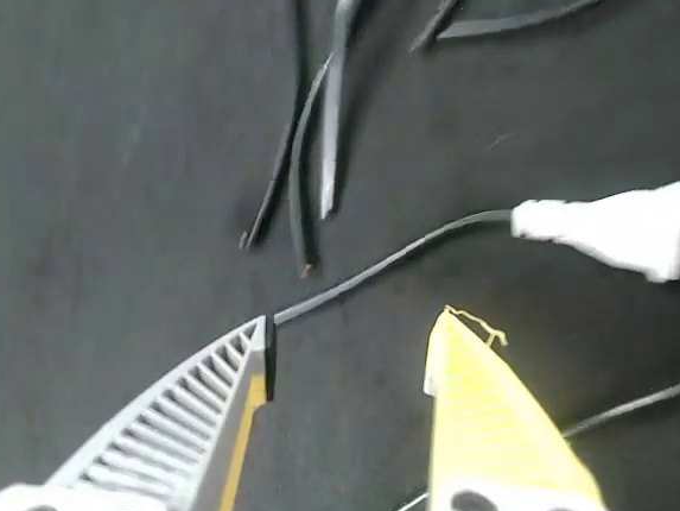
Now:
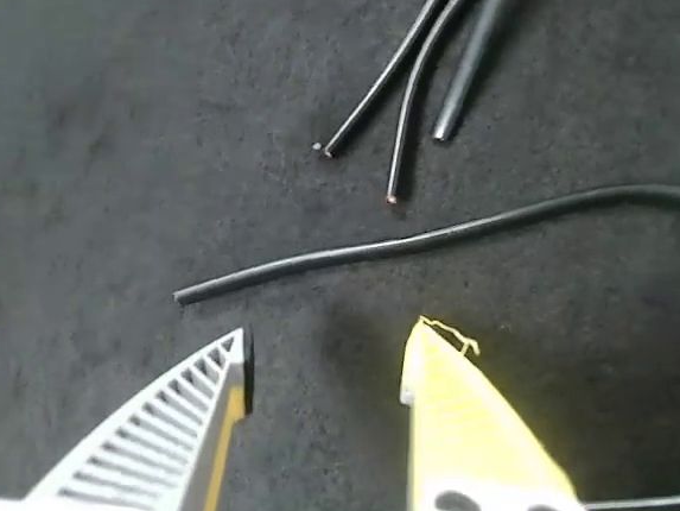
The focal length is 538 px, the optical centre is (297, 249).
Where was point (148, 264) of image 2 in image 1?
[140, 358]
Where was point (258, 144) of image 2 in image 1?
[198, 245]
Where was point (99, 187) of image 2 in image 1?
[83, 308]
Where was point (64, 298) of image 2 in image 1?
[81, 403]
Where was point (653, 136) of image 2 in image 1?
[468, 176]
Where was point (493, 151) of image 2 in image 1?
[366, 212]
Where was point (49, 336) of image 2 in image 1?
[78, 437]
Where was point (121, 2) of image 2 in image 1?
[59, 159]
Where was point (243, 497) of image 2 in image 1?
out of view
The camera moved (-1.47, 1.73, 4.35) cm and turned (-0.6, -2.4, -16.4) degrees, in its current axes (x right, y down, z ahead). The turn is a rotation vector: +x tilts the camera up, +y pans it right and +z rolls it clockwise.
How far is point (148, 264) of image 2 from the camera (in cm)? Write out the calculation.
Same point in image 1: (140, 358)
Lens distortion: small
Corrected for the turn = (140, 358) rotated by (0.6, 2.4, 16.4) degrees = (141, 306)
Parallax in y = 306 - 264 = 42 px
Pixels from centre = 306 - 249 = 57 px
Depth = (focal length · move down - pixels from centre · move ahead) / parallax = (538 · 1.73 - 57 · 4.35) / 42 = (930.74 - 247.95) / 42 = 682.79 / 42 = 16.3 cm
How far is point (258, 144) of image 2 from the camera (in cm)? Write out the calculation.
Same point in image 1: (198, 245)
Lens distortion: small
Corrected for the turn = (198, 245) rotated by (0.6, 2.4, 16.4) degrees = (227, 215)
Parallax in y = 215 - 144 = 71 px
Pixels from centre = 215 - 249 = -34 px
Depth = (focal length · move down - pixels from centre · move ahead) / parallax = (538 · 1.73 - (-34) · 4.35) / 71 = (930.74 - (-147.9)) / 71 = 1078.64 / 71 = 15.2 cm
